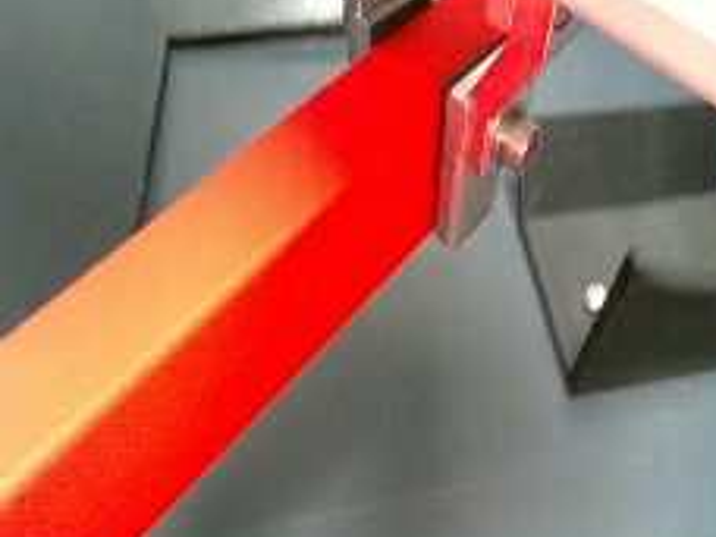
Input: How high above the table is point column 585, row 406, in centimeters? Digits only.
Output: 0.0
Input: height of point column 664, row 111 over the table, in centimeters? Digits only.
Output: 3.5
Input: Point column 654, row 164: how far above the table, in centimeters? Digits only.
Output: 1.9
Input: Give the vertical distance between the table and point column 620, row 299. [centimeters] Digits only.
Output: 5.9
